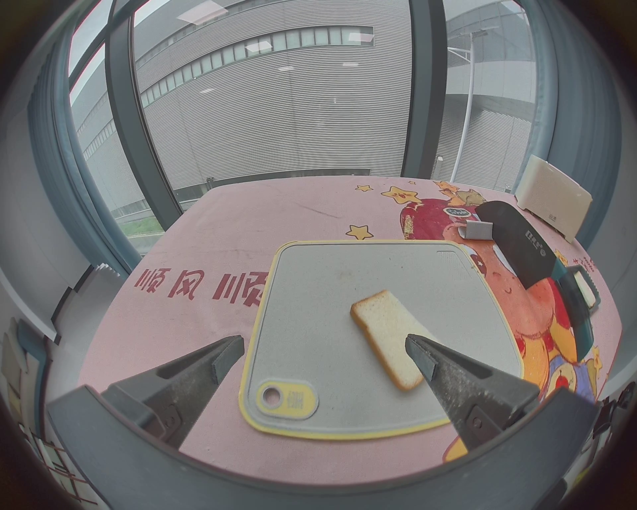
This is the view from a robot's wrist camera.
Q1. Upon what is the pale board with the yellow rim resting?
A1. It is resting on a table with a pink, patterned covering.

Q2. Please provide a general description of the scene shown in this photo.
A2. The photo shows a table with a pink, cartoon-patterned covering, placed in front of large windows with blue-grey curtains. A slice of bread lies on a pale board with a yellow rim, and several other items stand towards the right side of the table. Two dark gripper jaws reach in from the bottom of the view, and a large ribbed grey building is visible outside.

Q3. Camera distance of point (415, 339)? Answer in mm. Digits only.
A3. 83

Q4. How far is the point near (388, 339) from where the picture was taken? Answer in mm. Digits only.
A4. 123

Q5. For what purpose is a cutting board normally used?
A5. A cutting board is normally used as a protective surface for slicing and chopping food.

